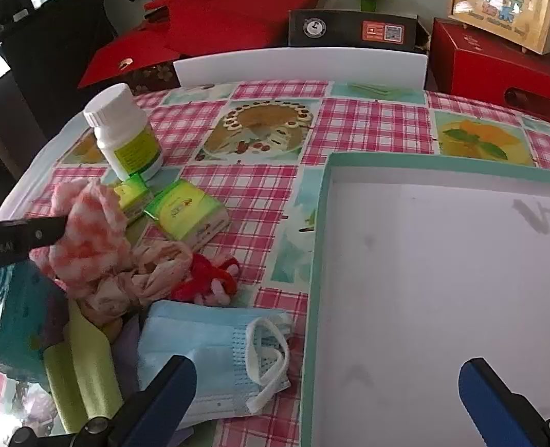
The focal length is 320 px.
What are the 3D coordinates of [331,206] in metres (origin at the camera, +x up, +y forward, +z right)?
(0.013, 0.235, 0.042)

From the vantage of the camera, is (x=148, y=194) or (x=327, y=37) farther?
(x=327, y=37)

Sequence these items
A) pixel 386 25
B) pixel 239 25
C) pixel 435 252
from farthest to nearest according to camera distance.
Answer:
1. pixel 239 25
2. pixel 386 25
3. pixel 435 252

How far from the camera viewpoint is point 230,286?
0.640 feet

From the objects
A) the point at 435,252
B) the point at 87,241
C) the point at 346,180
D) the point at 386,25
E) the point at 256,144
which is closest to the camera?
the point at 87,241

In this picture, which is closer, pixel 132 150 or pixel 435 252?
pixel 435 252

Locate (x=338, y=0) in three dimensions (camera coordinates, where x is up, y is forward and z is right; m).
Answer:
(0.509, 0.571, 0.116)

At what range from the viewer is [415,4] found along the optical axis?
517mm

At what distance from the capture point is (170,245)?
0.662ft

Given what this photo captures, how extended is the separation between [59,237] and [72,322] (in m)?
0.056

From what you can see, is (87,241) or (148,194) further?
(148,194)

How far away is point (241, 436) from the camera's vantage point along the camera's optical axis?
0.493 feet

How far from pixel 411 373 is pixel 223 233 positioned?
0.171m

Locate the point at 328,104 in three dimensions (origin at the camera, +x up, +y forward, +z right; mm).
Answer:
(139, 343, 57)

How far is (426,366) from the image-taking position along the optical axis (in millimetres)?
152

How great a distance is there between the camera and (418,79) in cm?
38.1

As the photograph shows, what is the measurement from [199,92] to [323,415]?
426mm

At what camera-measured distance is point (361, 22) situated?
1.204ft

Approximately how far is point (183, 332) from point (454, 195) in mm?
225

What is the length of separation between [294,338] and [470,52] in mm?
465

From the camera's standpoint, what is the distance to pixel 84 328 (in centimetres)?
16.4

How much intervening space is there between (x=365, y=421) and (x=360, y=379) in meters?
0.025

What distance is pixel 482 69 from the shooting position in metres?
0.359
